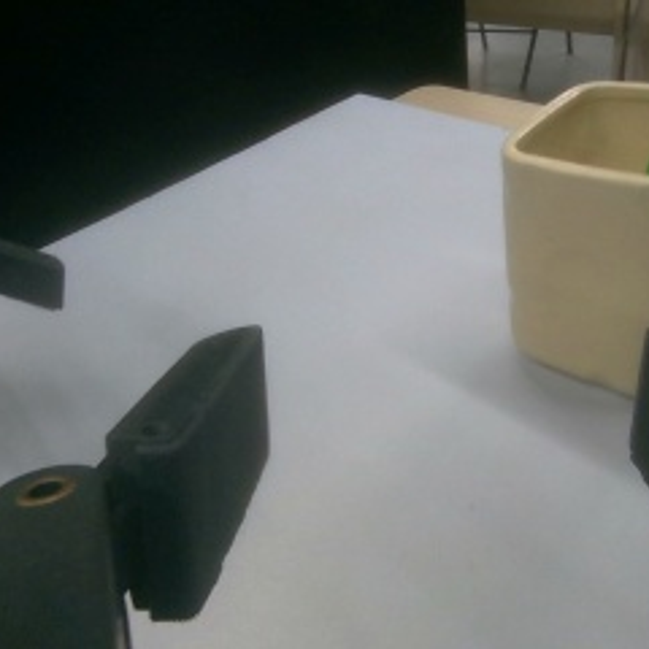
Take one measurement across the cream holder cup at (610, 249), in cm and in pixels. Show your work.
Physical size ≈ 13.2 cm
Opposite edges: (582, 378), (647, 85)
Size in the image = √((647 − 582)² + (378 − 85)²) = 300 px
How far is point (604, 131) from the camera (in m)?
0.268
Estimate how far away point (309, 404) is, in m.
0.296
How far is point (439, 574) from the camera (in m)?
0.220
